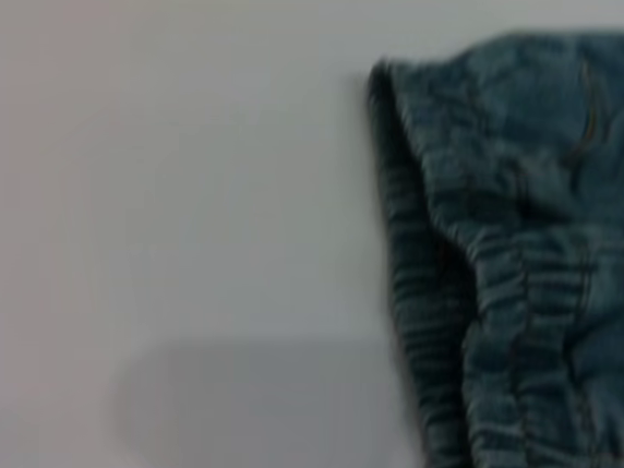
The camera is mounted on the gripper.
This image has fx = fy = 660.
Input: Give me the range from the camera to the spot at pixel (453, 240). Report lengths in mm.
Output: Depth: 239 millimeters.
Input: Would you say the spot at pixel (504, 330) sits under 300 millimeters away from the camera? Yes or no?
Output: yes
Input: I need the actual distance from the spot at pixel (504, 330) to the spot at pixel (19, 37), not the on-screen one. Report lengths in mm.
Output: I'd say 227 millimeters.
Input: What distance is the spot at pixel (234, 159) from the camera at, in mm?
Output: About 262 millimeters.
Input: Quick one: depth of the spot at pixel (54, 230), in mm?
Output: Approximately 233 millimeters.
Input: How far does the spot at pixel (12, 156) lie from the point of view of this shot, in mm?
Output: Around 248 millimeters.
